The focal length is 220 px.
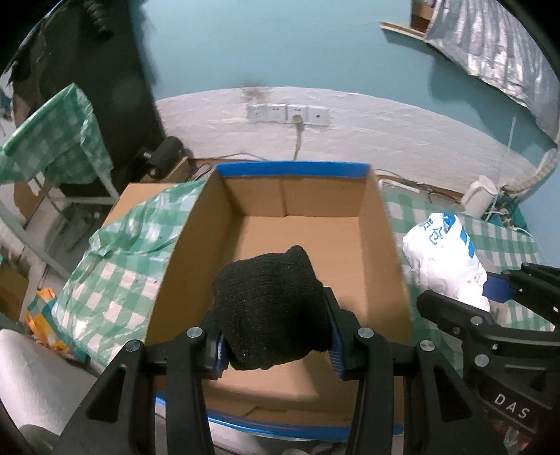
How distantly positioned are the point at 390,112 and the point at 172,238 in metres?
0.869

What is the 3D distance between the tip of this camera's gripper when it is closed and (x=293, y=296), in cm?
4.9

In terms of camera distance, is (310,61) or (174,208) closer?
(174,208)

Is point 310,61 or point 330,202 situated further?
point 310,61

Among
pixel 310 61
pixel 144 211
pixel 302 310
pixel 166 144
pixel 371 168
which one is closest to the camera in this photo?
pixel 302 310

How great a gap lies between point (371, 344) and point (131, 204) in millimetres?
520

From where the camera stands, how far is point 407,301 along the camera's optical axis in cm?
15.1

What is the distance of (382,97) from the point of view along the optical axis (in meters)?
0.628

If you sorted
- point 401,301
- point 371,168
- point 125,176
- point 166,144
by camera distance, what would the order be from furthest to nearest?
point 166,144
point 125,176
point 371,168
point 401,301

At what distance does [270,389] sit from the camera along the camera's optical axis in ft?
0.701

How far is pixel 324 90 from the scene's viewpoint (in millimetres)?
676

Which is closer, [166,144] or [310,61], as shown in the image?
[310,61]

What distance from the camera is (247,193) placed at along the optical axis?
0.342m

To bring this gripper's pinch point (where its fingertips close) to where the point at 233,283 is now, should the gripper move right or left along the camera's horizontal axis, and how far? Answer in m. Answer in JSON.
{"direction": "left", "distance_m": 0.018}

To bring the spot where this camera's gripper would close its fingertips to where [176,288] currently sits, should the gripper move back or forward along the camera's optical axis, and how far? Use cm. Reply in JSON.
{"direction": "forward", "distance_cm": 8.5}

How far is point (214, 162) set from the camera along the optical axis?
3.557 ft

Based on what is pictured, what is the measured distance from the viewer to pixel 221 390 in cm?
21.1

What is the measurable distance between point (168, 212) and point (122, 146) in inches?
26.04

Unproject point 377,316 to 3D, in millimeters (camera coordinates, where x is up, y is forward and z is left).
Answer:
(-92, 215, -114)

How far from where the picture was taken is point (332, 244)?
330 millimetres

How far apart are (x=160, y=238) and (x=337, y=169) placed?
0.337 meters

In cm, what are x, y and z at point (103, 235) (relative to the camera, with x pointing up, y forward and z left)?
(0.1, 33.1, 35.4)

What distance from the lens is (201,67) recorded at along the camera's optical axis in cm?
65.4

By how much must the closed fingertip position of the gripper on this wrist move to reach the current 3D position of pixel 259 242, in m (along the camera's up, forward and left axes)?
(0.025, 0.217, 0.030)

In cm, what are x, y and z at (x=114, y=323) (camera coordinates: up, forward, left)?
(-15.0, 26.7, 27.9)

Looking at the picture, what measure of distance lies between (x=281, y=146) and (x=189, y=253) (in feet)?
2.717

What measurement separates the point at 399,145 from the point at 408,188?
239 mm
